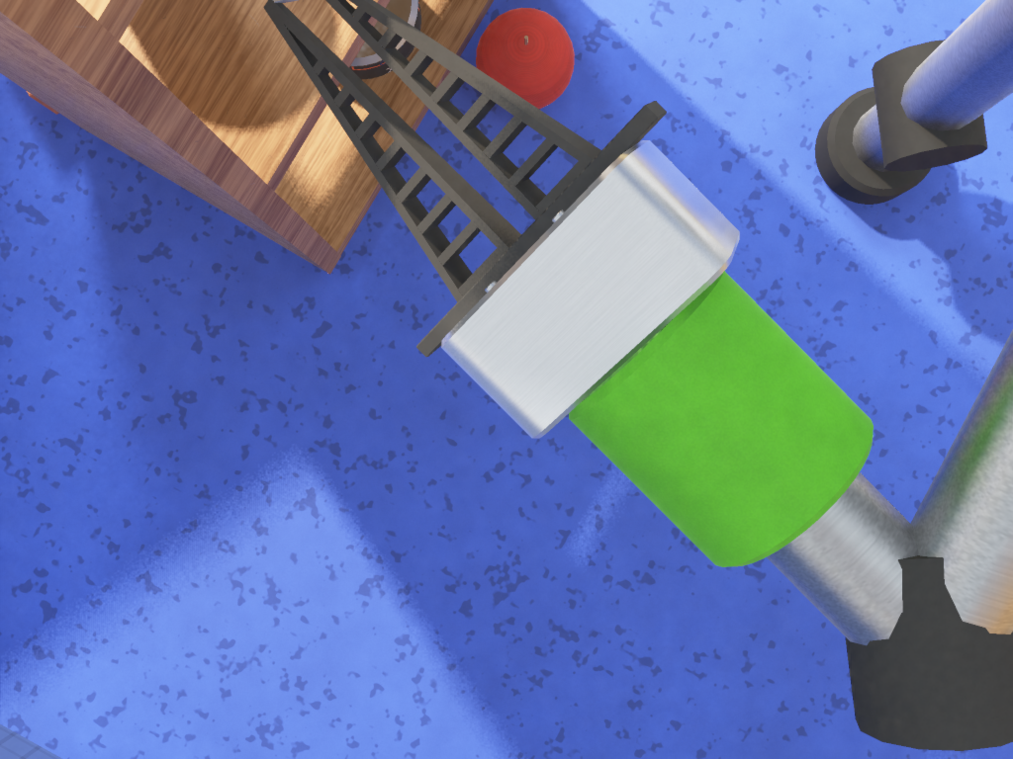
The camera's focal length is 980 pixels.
Find the depth of point (x=539, y=107). (in centimeters) Roughly is fine. Spell it out.
sixty-eight centimetres

In three-dimensional space, how far apart are point (x=539, y=107) and point (x=662, y=520), in centimeters? Roughly is fine. Spell it out.
thirty centimetres

Compute the depth of point (x=662, y=520) in camera coordinates. (in centimeters) Roughly is fine. Spell it out.
seventy centimetres

i need the depth for point (x=371, y=179)
(in centimeters) Roughly is fine. Spell it out.
sixty-nine centimetres

